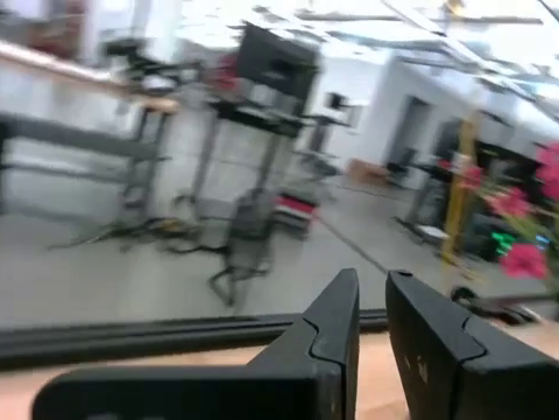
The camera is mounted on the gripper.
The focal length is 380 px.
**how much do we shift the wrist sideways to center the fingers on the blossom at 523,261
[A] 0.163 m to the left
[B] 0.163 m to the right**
[B] 0.163 m to the right

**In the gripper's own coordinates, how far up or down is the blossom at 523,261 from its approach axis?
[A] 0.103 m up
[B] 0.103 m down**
[B] 0.103 m down

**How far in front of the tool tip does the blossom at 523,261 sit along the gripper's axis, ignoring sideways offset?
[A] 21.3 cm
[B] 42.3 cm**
[A] 21.3 cm

